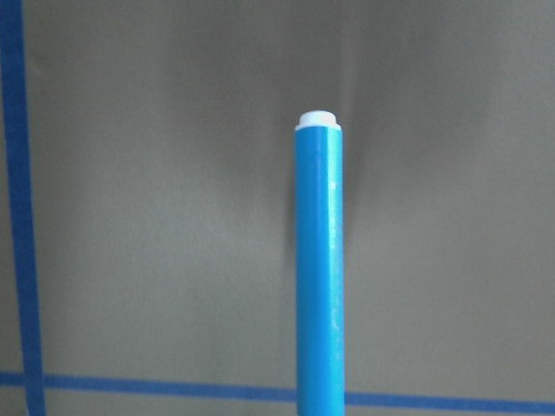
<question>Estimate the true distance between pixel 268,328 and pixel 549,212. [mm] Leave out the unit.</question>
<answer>164</answer>
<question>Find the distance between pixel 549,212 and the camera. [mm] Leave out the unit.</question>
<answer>240</answer>
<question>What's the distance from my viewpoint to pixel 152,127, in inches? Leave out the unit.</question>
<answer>8.3</answer>
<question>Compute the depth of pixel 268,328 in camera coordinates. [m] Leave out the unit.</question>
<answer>0.256</answer>
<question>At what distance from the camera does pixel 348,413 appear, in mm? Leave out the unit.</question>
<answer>283</answer>
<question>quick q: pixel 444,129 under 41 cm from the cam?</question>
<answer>Yes.</answer>
